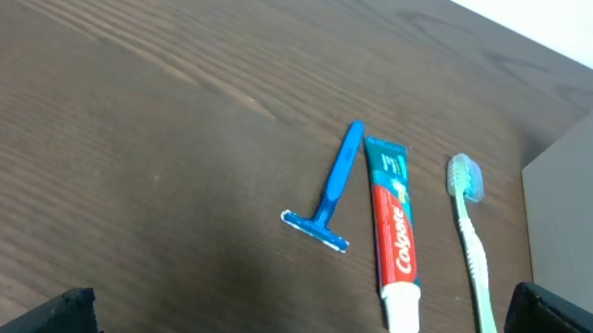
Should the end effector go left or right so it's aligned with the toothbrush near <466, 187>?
right
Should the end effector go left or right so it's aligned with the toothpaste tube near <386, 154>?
right
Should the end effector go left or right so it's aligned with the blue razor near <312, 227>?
right
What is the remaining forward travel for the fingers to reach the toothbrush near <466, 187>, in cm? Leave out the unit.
21.1
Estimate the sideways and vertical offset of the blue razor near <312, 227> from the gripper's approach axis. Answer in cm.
right: 1.2, down: 8.1
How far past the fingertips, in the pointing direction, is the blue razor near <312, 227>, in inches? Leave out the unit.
5.7
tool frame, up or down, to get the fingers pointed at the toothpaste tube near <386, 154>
down
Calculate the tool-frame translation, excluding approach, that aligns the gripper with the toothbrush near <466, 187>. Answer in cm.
right: 13.0, down: 9.1
